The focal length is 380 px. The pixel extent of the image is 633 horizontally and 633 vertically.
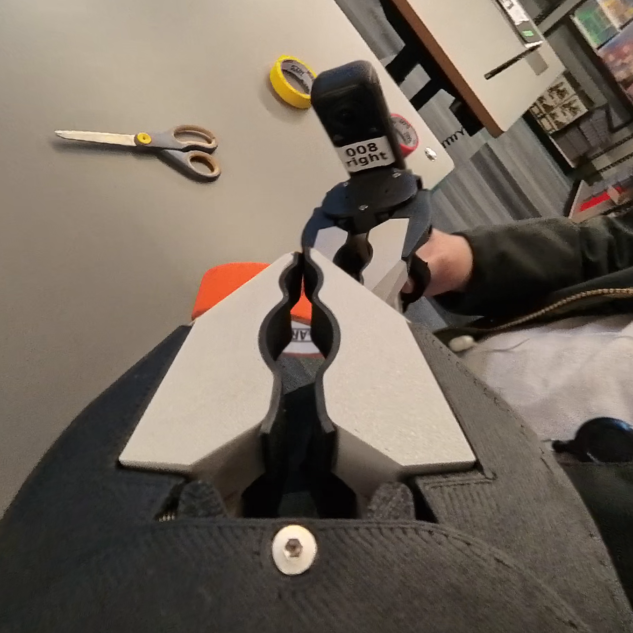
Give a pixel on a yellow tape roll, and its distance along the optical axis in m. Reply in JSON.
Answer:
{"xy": [289, 81], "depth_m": 0.672}

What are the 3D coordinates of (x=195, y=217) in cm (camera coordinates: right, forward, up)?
(-16.2, 48.6, 13.4)

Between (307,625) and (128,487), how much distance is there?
35 millimetres

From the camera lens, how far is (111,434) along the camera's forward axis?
0.070 metres

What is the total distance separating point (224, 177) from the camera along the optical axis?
531 mm

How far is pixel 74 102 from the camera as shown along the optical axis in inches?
17.21

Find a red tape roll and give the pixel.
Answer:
[406, 131]

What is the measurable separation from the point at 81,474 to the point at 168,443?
0.014m

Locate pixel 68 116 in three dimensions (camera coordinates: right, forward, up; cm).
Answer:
(-30.2, 42.9, 24.4)

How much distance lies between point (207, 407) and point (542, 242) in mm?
355

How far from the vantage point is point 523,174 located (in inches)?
123.96

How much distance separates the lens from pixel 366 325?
0.096m

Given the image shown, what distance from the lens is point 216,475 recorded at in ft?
0.223

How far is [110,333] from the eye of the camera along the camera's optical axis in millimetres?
390

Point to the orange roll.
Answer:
[226, 286]

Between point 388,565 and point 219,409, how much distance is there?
1.55 inches

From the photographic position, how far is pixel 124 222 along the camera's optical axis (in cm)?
43.1

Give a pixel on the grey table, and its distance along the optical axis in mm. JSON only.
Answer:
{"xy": [51, 58], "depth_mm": 437}
